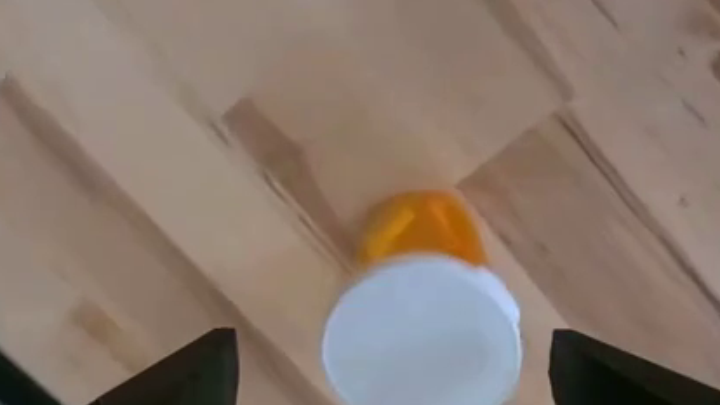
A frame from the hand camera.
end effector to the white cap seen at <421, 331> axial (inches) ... 0.7
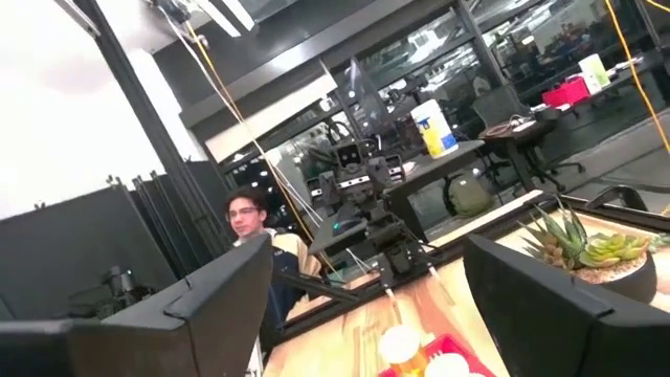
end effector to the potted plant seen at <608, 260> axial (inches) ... 9.2
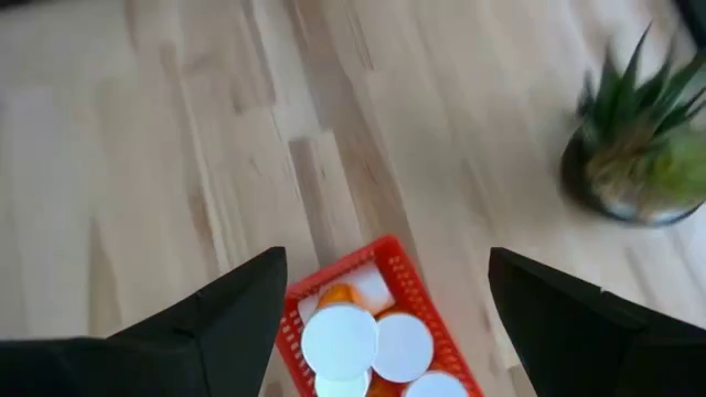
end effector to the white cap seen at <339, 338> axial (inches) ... 2.8
